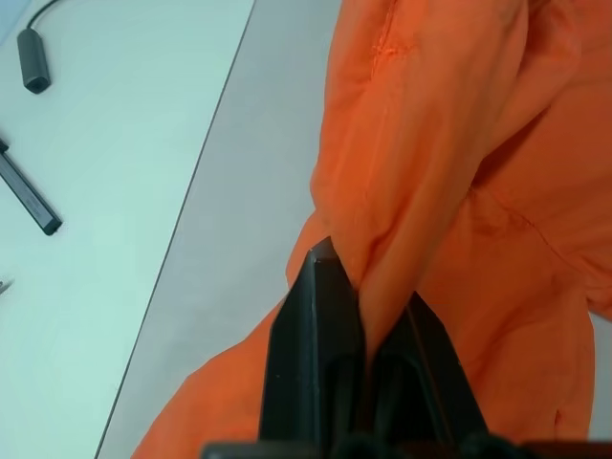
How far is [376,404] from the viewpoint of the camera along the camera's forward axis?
63 millimetres

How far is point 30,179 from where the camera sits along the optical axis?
1.167 feet

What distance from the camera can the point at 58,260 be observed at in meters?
0.299

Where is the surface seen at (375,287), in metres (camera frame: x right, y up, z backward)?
(0.012, -0.009, -0.064)

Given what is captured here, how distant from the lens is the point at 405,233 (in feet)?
0.206

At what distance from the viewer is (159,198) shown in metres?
0.291

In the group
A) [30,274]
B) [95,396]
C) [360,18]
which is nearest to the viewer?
[360,18]

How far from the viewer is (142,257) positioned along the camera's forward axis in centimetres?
27.3

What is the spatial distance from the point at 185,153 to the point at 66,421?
0.669 ft

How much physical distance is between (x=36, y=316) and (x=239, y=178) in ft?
0.616

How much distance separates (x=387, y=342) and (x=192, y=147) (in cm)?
27.4

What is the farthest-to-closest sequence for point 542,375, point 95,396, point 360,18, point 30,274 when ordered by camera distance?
point 30,274 > point 95,396 > point 542,375 > point 360,18

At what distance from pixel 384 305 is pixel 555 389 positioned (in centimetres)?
11.8

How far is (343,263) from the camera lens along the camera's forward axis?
69 mm

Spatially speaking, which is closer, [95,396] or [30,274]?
[95,396]

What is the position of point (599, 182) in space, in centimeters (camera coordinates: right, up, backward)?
(13.6, 2.3, -17.0)

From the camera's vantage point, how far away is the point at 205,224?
26.7 centimetres

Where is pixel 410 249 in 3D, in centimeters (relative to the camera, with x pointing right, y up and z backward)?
(1.8, -0.3, -6.3)

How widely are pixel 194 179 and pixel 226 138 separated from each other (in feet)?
0.134

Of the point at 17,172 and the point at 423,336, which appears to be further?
the point at 17,172

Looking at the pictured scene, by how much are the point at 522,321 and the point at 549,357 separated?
1.7 cm

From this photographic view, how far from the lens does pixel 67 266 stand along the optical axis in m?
0.294

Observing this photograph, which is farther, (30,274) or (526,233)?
(30,274)
